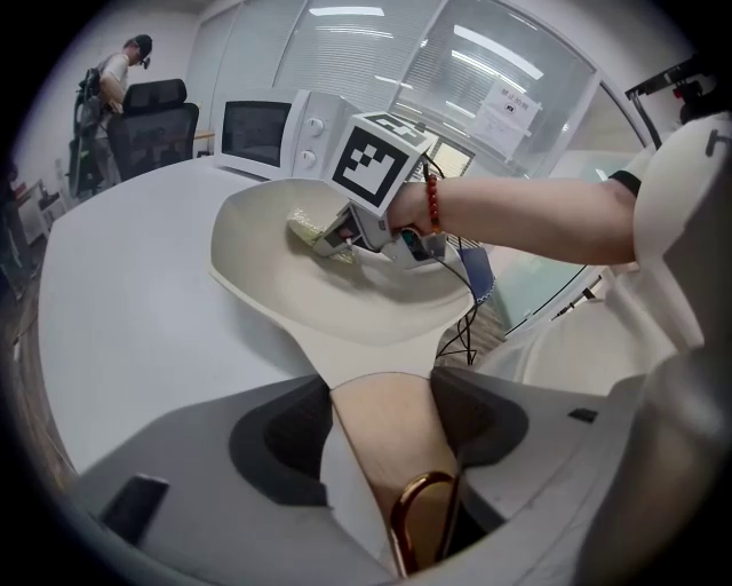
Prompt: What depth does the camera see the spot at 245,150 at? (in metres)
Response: 0.338 meters

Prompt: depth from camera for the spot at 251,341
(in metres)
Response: 0.149 meters

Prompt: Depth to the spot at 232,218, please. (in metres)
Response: 0.152 meters

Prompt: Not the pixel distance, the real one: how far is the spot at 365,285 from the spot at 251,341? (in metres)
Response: 0.163 meters

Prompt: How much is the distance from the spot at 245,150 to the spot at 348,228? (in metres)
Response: 0.491 meters

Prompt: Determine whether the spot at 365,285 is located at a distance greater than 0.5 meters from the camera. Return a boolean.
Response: false

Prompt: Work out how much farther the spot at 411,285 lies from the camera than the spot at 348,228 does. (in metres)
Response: 0.061 meters

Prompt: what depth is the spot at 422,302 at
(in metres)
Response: 0.224 meters

